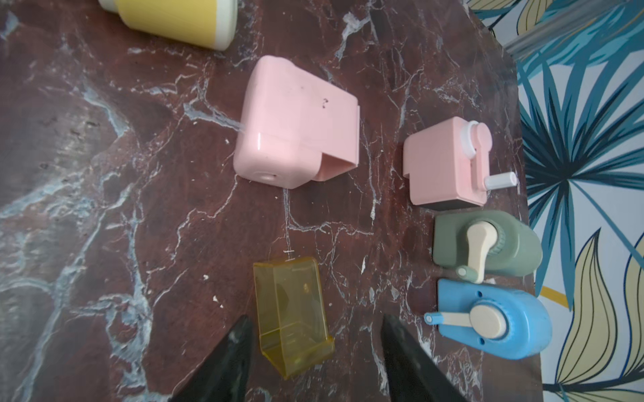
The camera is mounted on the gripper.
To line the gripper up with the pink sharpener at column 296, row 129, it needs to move 14 mm left.
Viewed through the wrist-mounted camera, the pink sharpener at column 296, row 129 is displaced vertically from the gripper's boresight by 62 mm up.
